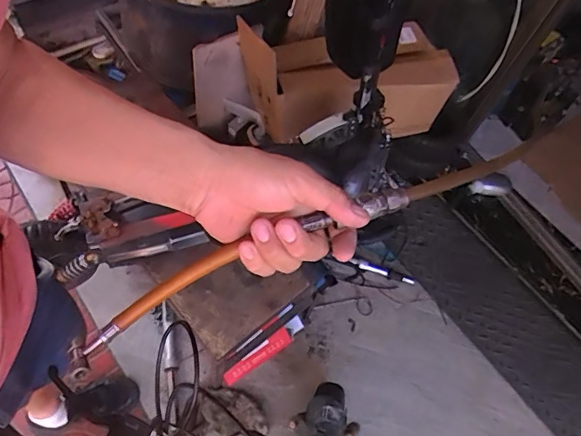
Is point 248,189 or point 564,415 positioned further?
point 564,415

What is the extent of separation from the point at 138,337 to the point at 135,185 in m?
1.076

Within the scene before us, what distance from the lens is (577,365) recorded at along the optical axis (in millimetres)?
1479

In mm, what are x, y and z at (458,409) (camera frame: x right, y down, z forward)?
(477, 547, 1387)

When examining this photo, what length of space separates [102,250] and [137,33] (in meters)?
0.871

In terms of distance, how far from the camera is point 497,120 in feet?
6.321

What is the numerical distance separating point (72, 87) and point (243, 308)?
29.43 inches

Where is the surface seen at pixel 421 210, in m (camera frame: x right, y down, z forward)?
(0.448, -0.027, 1.662)

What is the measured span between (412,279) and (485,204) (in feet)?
1.346

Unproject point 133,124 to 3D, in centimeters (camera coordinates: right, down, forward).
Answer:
(-13.0, -7.8, 38.4)

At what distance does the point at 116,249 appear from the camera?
1008 millimetres

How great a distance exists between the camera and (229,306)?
106.0 cm

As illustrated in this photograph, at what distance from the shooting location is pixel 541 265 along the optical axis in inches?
63.98

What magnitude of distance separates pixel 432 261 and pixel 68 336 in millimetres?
1193

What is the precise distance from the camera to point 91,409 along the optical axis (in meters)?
1.224

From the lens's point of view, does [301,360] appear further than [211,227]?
Yes

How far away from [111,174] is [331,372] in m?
1.154

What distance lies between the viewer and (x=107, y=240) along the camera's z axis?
101.2cm

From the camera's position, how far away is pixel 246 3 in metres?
1.297

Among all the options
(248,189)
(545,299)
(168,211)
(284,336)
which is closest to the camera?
(248,189)

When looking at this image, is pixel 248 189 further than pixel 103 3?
No

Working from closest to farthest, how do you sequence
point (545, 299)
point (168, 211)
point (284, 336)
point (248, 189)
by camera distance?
1. point (248, 189)
2. point (168, 211)
3. point (284, 336)
4. point (545, 299)

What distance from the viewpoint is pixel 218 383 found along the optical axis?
131.3 centimetres
